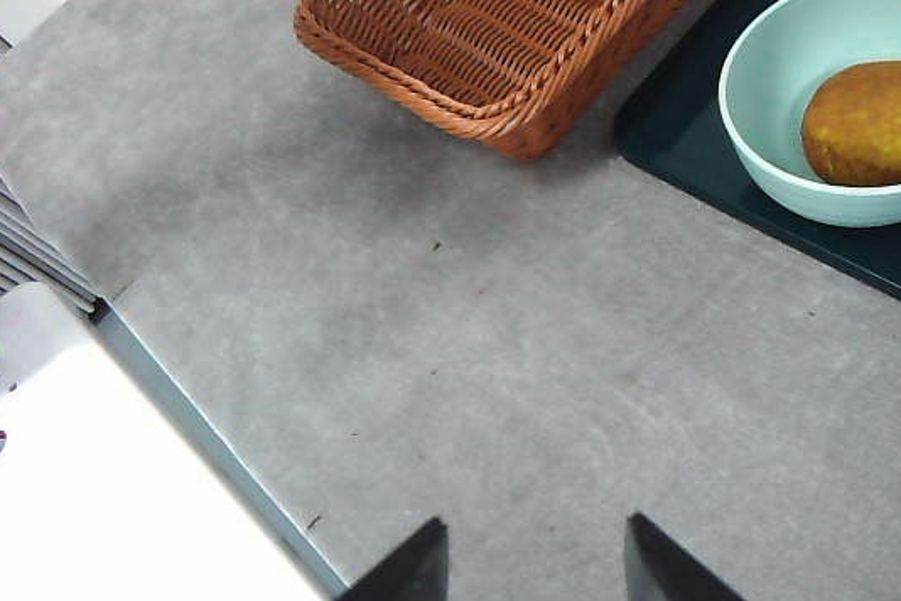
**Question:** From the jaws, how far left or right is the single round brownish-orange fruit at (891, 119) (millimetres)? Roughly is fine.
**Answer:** 144 right

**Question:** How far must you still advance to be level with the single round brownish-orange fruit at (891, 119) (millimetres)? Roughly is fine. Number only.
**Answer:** 218

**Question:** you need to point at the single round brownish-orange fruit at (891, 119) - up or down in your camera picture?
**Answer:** up

